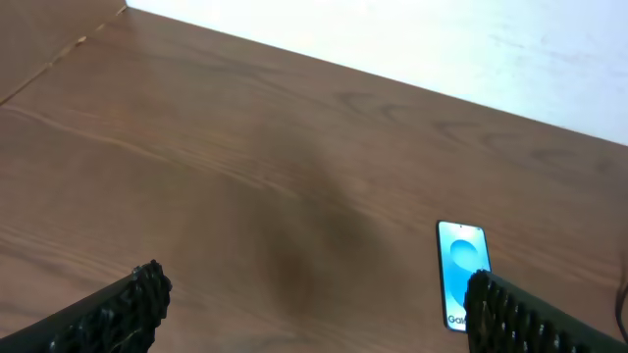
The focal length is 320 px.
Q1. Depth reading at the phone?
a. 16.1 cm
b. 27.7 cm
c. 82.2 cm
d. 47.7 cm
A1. d.

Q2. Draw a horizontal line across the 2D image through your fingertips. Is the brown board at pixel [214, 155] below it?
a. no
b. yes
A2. a.

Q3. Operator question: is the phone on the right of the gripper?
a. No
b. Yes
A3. b.

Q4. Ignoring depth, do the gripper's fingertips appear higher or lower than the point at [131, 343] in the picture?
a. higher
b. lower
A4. a.

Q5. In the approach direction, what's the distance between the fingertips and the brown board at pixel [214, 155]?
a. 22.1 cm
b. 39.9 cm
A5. b.

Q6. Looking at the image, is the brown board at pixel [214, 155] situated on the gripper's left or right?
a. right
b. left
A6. b.

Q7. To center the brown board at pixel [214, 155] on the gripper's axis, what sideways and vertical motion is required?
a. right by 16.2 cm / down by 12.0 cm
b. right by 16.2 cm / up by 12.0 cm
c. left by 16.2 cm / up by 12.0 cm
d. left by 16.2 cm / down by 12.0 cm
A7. d.

